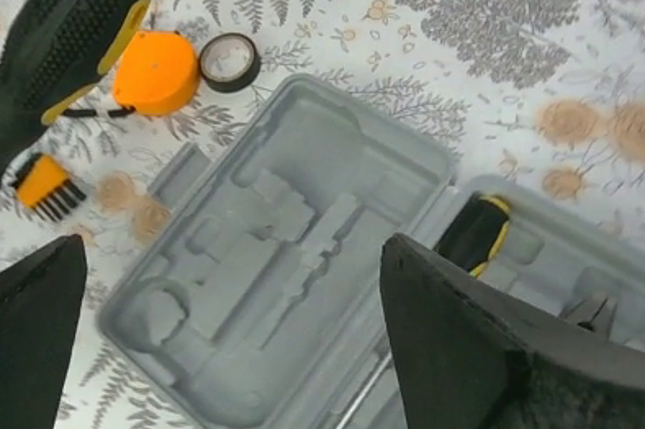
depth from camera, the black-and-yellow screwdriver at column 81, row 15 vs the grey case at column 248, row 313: closer
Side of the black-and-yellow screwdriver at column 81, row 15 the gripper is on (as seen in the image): right
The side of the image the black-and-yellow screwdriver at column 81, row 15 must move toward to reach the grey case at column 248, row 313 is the right.
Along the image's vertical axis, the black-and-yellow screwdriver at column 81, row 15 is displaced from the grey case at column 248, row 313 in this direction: up.
